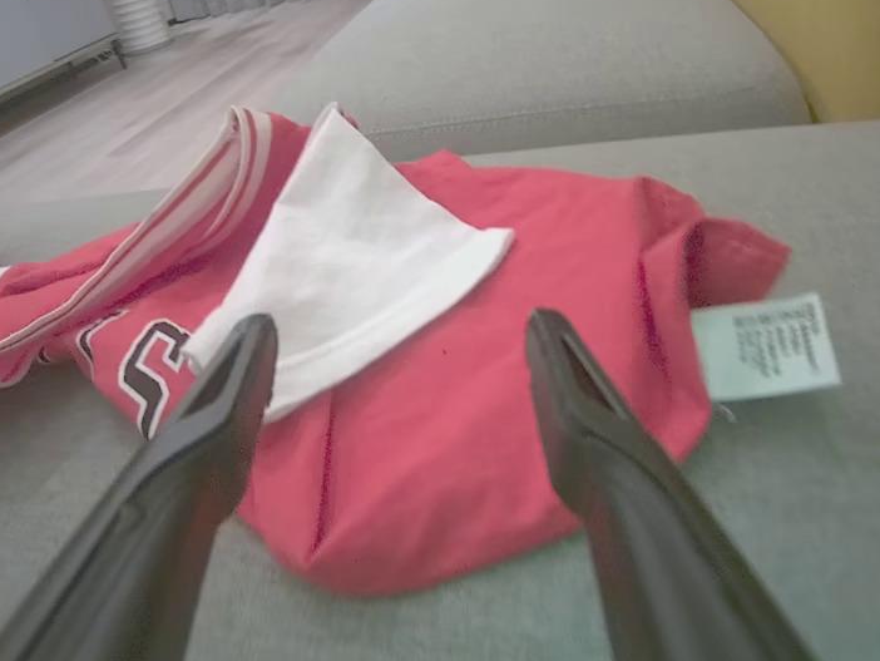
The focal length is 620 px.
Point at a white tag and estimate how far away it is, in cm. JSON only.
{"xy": [767, 355], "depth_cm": 17.1}
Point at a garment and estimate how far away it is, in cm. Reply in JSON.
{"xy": [399, 493], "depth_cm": 16.7}
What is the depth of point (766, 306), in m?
0.174
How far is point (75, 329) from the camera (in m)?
0.254
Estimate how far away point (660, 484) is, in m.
0.072
